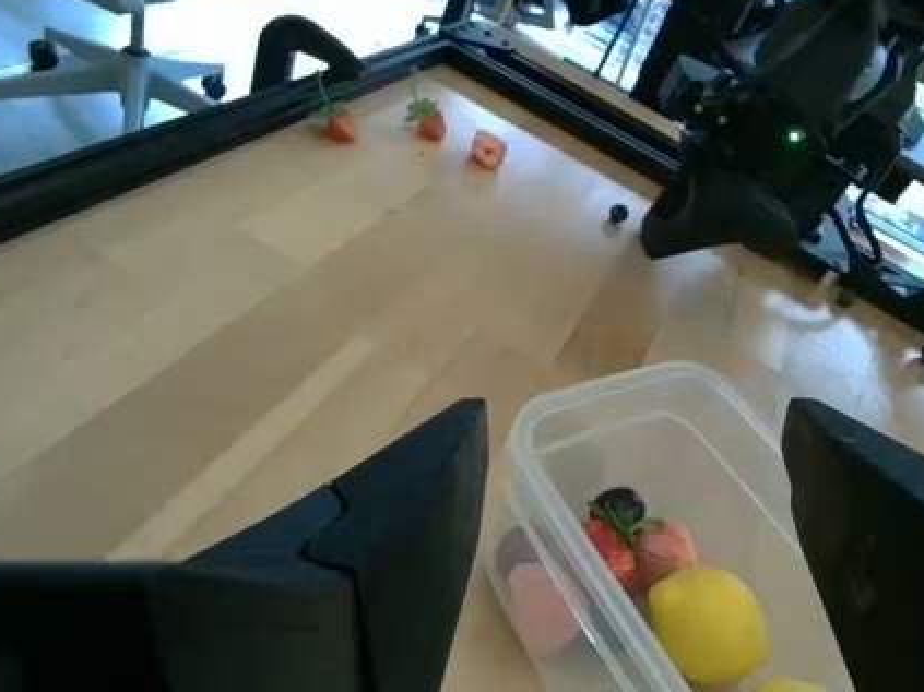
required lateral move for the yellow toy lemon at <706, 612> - Right.
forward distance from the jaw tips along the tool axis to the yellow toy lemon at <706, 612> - 13 cm.
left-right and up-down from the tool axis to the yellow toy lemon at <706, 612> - Right 4 cm; down 16 cm.
